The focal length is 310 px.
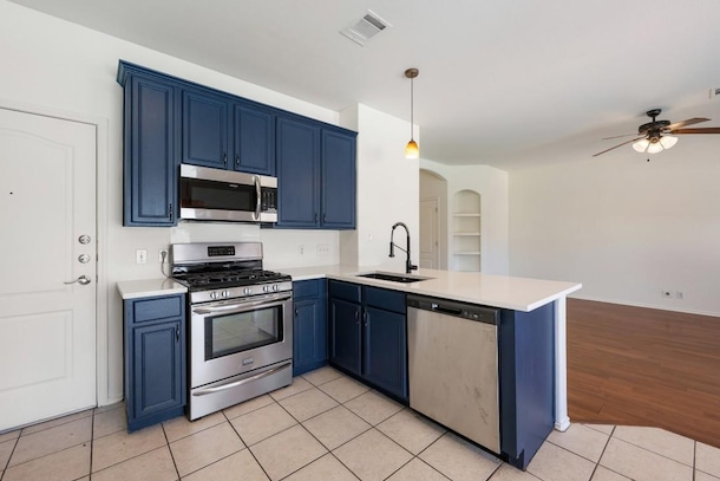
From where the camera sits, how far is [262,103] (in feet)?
9.60

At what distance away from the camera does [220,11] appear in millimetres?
2066

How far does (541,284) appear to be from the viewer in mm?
2132

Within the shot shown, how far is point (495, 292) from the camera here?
1875mm

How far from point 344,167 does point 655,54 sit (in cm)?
280

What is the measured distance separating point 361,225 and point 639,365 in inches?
122

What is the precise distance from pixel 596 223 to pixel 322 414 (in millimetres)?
6241

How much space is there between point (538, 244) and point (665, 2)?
5.42 m

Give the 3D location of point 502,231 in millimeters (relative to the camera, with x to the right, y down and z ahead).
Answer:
(3267, -212, 7109)

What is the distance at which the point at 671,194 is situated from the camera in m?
5.11

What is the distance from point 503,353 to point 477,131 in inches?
142

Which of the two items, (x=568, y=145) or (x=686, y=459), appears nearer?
(x=686, y=459)

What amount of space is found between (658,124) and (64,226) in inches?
231

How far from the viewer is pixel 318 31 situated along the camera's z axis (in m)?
2.25

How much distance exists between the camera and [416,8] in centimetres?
201

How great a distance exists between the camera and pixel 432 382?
6.64ft

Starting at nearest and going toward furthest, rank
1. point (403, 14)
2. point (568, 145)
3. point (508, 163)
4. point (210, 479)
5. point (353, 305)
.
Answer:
point (210, 479), point (403, 14), point (353, 305), point (568, 145), point (508, 163)

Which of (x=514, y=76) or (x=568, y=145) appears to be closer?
(x=514, y=76)

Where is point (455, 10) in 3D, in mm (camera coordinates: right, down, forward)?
(620, -1495, 2021)

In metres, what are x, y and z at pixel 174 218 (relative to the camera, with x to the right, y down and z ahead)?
(-1.39, -0.17, 2.34)

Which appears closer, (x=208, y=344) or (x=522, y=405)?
(x=522, y=405)

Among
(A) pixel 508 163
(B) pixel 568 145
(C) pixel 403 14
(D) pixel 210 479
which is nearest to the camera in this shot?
(D) pixel 210 479

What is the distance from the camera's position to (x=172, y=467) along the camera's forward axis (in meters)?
1.72
